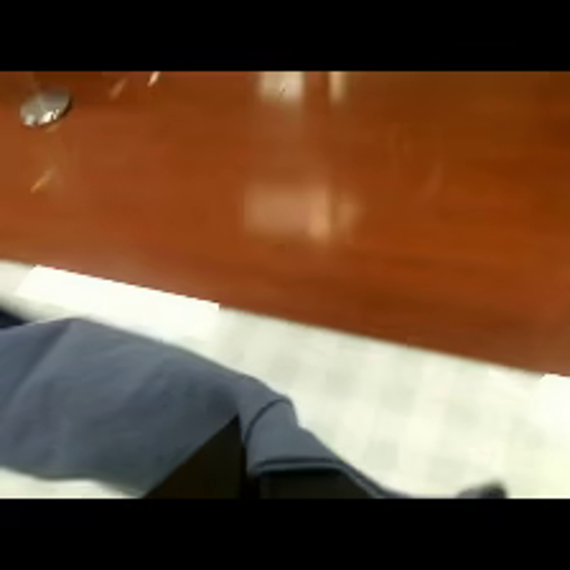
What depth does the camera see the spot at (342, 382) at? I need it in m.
0.776
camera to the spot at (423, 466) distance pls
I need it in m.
0.693
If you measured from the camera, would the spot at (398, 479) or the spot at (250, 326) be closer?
spot at (398, 479)
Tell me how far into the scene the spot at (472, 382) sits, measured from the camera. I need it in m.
0.749
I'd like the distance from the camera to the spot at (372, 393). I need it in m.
0.760
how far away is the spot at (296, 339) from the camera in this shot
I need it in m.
0.829
